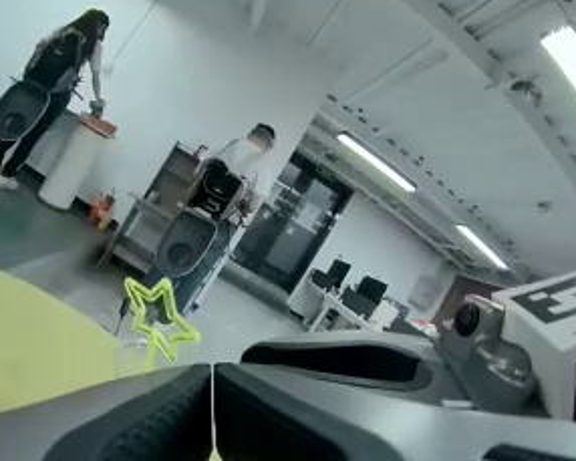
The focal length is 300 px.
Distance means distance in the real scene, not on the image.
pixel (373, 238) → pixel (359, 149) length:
177.8 centimetres
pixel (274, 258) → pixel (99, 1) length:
409.7 centimetres
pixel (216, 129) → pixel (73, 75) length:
132.6 centimetres
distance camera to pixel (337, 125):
371.7 centimetres
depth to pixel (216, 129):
262.7 centimetres
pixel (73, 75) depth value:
154.6 centimetres
